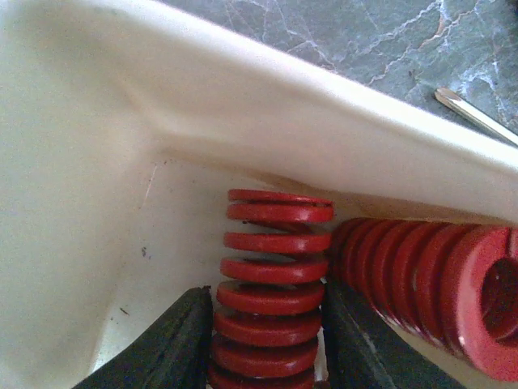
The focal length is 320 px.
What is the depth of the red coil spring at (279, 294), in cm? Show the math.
Actual size ~ 2.8 cm
Opposite edges: (217, 287), (321, 299)
Apparent size = sqrt((321 - 217)**2 + (299 - 287)**2) = 105 px
Distance = focal length * actual size / apparent size = 320 * 2.8 / 105 = 8.5 cm
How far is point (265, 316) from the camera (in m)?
0.08
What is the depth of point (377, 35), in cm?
11.3
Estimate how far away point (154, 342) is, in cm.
6.1
